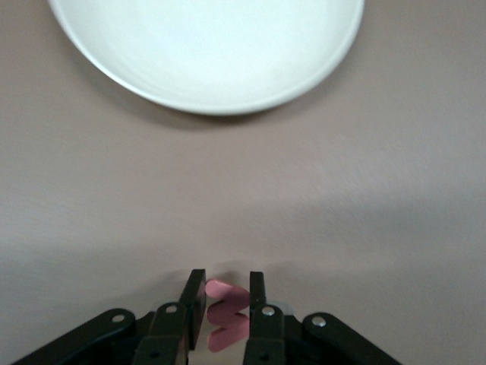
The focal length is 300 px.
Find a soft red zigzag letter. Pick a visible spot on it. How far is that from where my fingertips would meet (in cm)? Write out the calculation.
Where the fingertips would meet: at (226, 297), depth: about 16.4 cm
Soft red zigzag letter: at (225, 316), depth: about 16.5 cm
Forward = object depth - fingertip depth = 16.5 - 16.4 = 0.1 cm
Right of the fingertips: about -0.1 cm
Down from the fingertips: about 1.1 cm
Total distance = sqrt(forward^2 + right^2 + down^2) = sqrt(0.1^2 + (-0.1)^2 + 1.1^2) = 1.1 cm
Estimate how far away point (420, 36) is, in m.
0.228
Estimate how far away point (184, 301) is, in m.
0.127
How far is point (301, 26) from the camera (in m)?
0.212
